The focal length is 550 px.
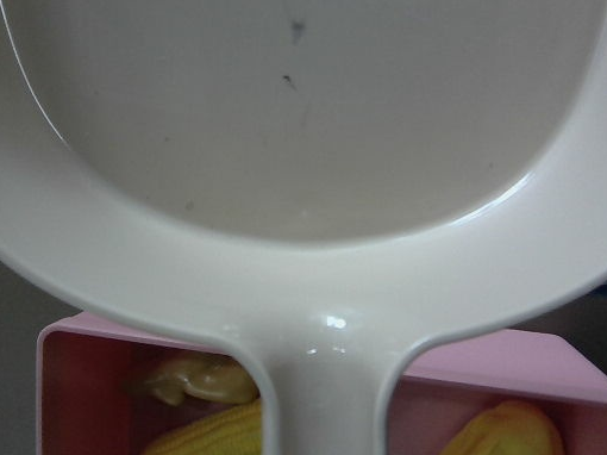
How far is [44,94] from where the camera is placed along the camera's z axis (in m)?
0.173

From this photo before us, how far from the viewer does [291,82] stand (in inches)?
6.91

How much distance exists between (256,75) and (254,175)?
3.2cm

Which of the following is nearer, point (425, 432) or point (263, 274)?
point (263, 274)

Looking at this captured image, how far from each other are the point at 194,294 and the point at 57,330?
0.634ft

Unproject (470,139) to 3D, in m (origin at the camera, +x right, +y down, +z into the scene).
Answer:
(0.053, -0.028, 0.178)

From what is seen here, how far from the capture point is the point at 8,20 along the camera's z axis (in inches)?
6.65

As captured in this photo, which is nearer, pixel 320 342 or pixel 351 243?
pixel 320 342

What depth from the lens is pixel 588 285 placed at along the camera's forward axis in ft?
0.458

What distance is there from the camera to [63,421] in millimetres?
330

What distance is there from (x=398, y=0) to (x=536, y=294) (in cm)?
9.8

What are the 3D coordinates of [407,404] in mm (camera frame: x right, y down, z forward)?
(71, 121, 386)

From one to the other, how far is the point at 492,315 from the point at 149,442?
33.4cm

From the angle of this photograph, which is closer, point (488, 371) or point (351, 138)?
point (351, 138)

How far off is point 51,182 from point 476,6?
14.3 cm

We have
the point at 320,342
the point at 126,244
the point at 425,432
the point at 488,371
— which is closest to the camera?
the point at 320,342

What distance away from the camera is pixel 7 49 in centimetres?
16.9

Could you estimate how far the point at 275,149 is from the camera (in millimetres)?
177

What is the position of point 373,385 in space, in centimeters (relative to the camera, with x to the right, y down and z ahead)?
(1.6, 3.7, 13.1)

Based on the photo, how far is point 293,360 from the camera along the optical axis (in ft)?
0.442

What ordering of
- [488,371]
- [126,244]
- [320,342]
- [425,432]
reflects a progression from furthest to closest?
[425,432]
[488,371]
[126,244]
[320,342]

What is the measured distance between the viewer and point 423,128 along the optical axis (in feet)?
0.583

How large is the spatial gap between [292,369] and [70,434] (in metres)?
0.266
